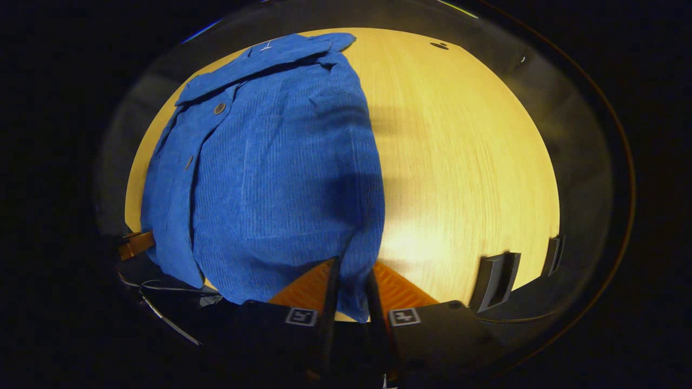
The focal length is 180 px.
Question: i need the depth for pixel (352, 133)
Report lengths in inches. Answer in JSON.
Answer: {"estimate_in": 5.8}

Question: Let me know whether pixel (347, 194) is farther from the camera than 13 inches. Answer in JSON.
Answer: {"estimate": false}

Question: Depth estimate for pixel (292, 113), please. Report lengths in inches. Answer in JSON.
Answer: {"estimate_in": 6.4}

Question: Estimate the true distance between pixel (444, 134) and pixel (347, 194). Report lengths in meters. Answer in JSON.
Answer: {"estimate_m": 0.133}

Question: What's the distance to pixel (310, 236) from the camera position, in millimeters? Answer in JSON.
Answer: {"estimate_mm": 139}

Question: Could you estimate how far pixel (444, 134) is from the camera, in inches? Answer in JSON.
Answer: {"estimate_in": 6.2}

